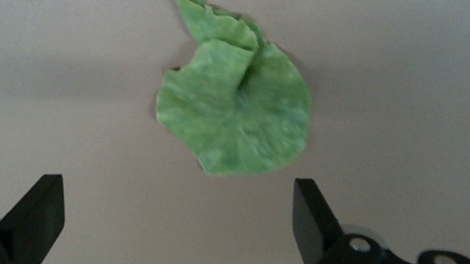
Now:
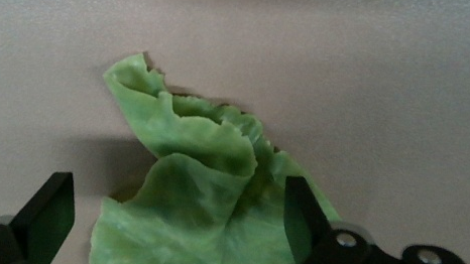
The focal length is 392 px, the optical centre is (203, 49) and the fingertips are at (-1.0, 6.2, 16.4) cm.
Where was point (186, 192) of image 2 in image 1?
[218, 62]
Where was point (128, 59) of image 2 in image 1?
out of view
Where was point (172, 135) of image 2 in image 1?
[211, 29]
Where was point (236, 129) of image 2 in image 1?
[247, 27]
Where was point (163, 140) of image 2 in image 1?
[205, 34]
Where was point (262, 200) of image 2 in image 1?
[260, 72]
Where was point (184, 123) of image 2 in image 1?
[218, 20]
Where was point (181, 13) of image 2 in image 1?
out of view
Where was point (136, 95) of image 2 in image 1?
[191, 5]
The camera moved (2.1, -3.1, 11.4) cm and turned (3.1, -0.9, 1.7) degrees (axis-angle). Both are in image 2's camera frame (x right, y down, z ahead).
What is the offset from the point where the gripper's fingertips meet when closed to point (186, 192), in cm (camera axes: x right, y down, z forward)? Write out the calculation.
Same point in image 1: (218, 62)
Lens distortion: small
Without the rotation = (218, 62) rotated by (-3.1, 0.9, -1.7) degrees = (225, 83)
Parallax in y = 83 − 192 = -109 px
Pixels from centre = 83 − 49 = 34 px
Depth = (focal length × move down − pixels from centre × move ahead) ÷ parallax = (392 × (-3.1) − 34 × 11.4) ÷ (-109) = (-1215.2 − 387.6) ÷ (-109) = -1602.8 ÷ (-109) = 14.7 cm
Right of the camera = (x − centre x) × depth ÷ focal length = (186 − 203) × 14.7 ÷ 392 = -0.6 cm
Down from the camera = (y − centre y) × depth ÷ focal length = (192 − 49) × 14.7 ÷ 392 = 5.4 cm
Offset = (right, down, depth) − fingertips = (-0.6, 5.4, 14.7) − (-1.0, 6.2, 16.4) = (0.4, -0.8, -1.7) cm
Would the fingertips close on that exact spot? yes
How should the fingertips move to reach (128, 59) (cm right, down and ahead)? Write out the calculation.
Same point in image 1: out of view, so can't triangulate
Estimated depth ≈ 15.1 cm
Right of the camera = (x − centre x) × depth ÷ focal length = (128 − 203) × 15.1 ÷ 392 = -2.9 cm
Down from the camera = (y − centre y) × depth ÷ focal length = (59 − 49) × 15.1 ÷ 392 = 0.4 cm
Offset = (right, down, depth) − fingertips = (-2.9, 0.4, 15.1) − (-1.0, 6.2, 16.4) = (-1.9, -5.8, -1.3) cm
Would the fingertips close on that exact spot? no
